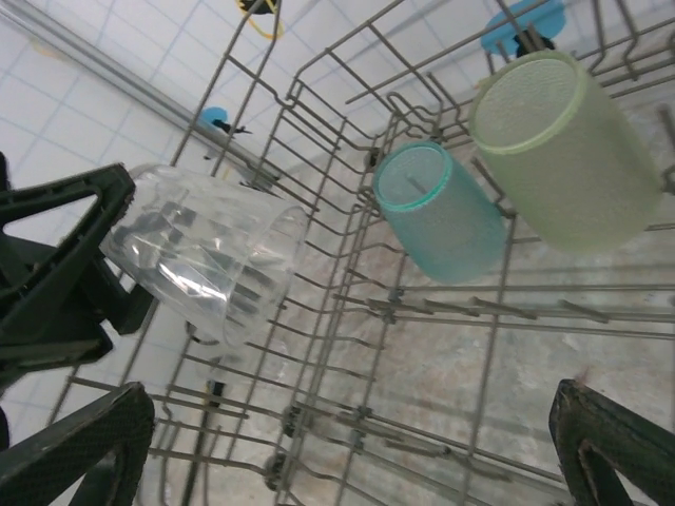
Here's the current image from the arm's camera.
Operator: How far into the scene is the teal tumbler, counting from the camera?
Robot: 10.6 inches
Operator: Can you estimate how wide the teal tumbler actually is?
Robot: 2.5 inches
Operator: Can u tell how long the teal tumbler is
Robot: 4.5 inches
